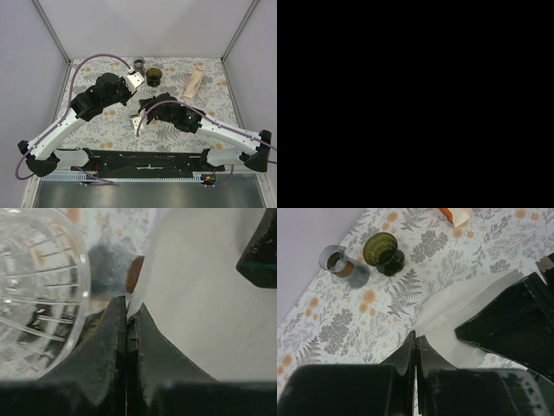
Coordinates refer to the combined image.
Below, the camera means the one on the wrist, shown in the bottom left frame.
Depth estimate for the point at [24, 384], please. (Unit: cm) Approximately 3.5 centimetres.
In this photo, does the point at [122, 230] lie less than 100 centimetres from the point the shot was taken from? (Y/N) Y.
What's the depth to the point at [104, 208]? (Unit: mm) Approximately 608 millimetres.
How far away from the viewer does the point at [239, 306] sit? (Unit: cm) Approximately 16.4 centimetres.
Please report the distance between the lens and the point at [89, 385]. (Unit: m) Approximately 0.075 metres.
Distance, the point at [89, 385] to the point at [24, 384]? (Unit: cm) Approximately 4.1 centimetres.
